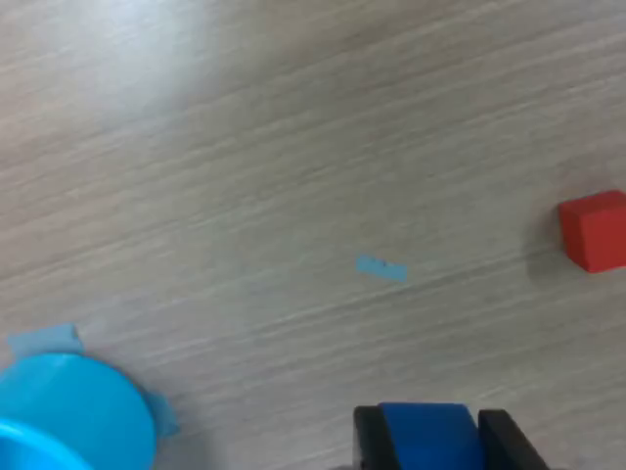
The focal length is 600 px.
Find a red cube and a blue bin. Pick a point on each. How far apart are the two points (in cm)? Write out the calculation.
Red cube: at (594, 219), depth ~ 23.4 cm
Blue bin: at (72, 415), depth ~ 22.9 cm
Difference in the image plane ~ 21.4 cm
Depth difference = 23.4 - 22.9 = 0.5 cm
Distance = sqrt(difference in the image plane**2 + depth difference**2) = sqrt(21.4**2 + 0.5**2) = 21.4 cm
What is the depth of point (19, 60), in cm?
24.7
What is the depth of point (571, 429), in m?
0.287
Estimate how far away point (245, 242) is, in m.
0.266
